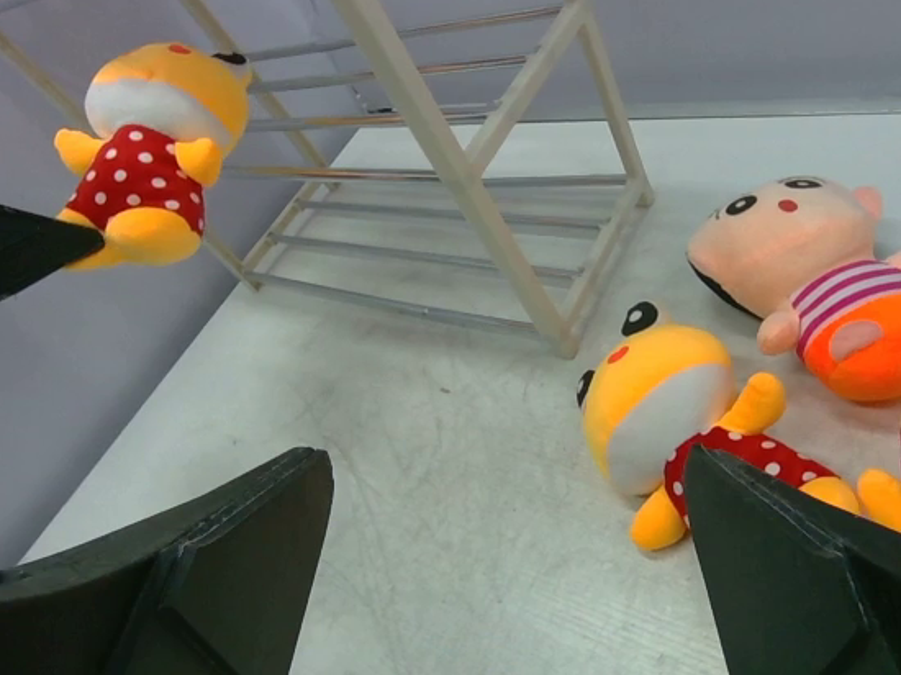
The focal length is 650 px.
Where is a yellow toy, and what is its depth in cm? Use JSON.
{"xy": [659, 398], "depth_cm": 37.6}
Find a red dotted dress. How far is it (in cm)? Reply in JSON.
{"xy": [135, 172], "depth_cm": 43.2}
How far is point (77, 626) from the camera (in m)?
0.066
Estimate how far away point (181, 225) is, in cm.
43.9
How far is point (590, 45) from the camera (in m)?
0.465
